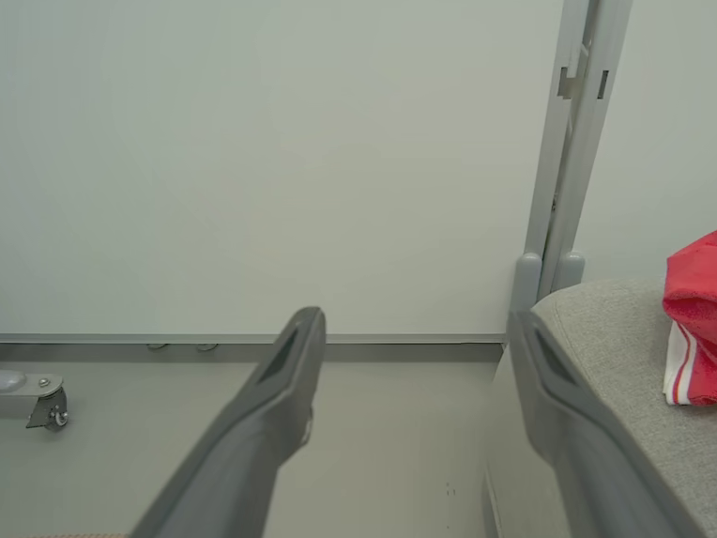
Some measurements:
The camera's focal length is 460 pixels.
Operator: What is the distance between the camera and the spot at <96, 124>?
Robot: 650 mm or so.
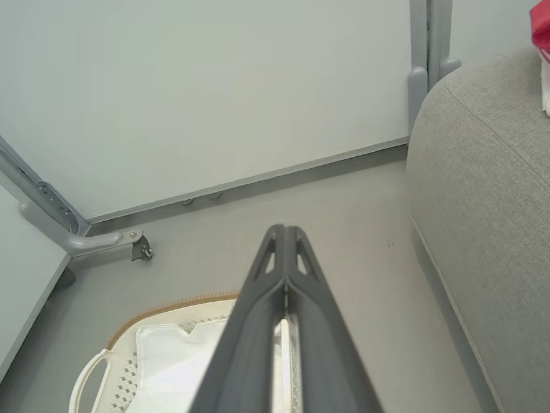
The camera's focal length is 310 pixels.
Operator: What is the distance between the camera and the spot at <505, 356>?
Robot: 273 mm or so.
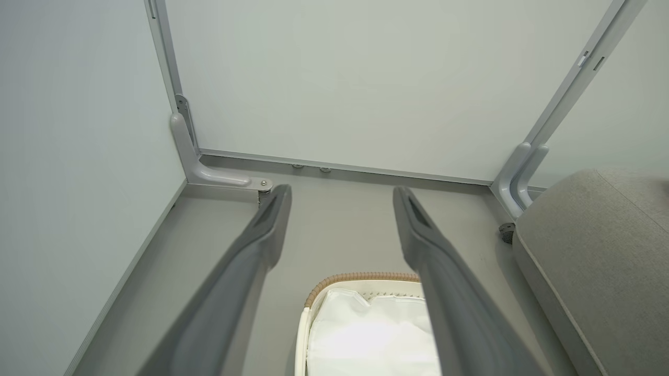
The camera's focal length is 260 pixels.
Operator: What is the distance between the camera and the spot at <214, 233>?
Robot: 625 mm or so.
